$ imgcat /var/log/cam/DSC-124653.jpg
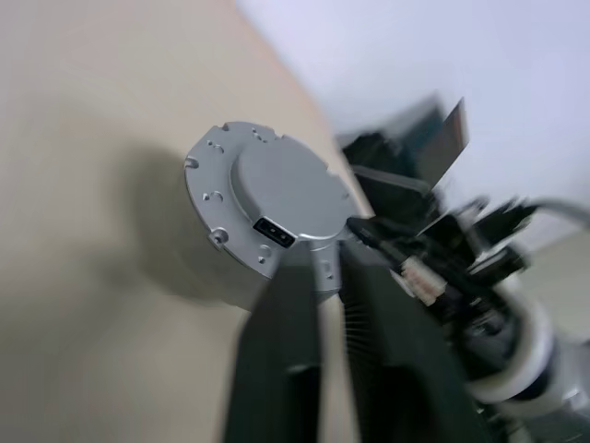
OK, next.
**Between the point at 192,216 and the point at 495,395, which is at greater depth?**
The point at 495,395

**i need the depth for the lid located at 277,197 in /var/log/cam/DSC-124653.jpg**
0.166 meters

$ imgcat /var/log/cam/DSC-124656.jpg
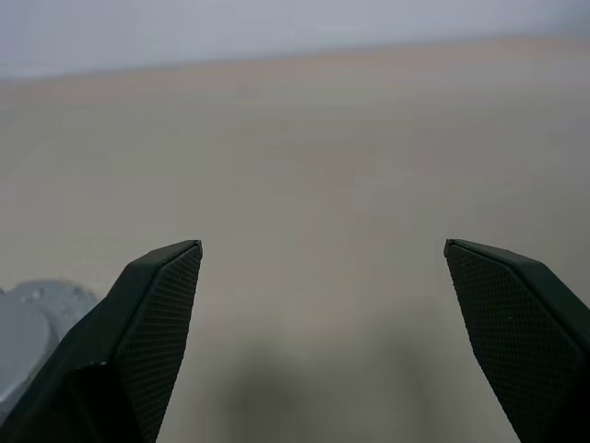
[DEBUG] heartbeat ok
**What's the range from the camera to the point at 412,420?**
0.090 meters

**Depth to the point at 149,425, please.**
0.066 meters

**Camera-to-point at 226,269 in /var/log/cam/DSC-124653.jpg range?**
0.148 meters

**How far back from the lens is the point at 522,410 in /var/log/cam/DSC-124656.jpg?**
0.069 meters

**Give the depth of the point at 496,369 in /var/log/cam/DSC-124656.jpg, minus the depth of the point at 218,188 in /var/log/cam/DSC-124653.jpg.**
-0.081 meters

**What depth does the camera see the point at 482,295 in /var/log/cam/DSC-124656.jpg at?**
0.083 meters

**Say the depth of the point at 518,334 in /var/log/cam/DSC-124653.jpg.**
0.184 meters

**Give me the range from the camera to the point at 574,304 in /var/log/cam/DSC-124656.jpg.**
0.064 meters

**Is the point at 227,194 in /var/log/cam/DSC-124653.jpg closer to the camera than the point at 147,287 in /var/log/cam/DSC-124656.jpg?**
Nope

